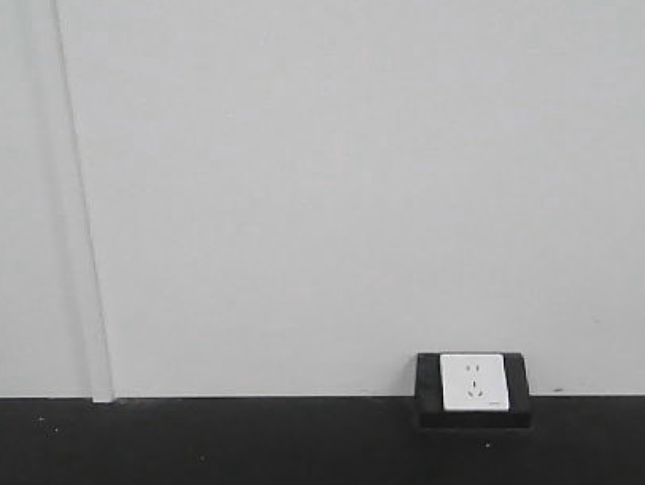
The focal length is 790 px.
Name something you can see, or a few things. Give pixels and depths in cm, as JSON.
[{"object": "black socket housing box", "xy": [453, 390], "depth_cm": 102.7}]
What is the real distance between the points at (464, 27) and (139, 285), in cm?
51.6
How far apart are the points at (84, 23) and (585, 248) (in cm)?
66.8
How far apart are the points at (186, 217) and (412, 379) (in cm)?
37.1
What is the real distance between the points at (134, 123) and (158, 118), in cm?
3.1
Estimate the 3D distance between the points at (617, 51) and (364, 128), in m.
0.313
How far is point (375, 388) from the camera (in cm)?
110.4
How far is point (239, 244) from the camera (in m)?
1.009
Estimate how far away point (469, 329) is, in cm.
106.4
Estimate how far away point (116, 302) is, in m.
1.041
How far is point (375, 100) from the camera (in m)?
0.938
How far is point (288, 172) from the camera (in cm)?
97.6
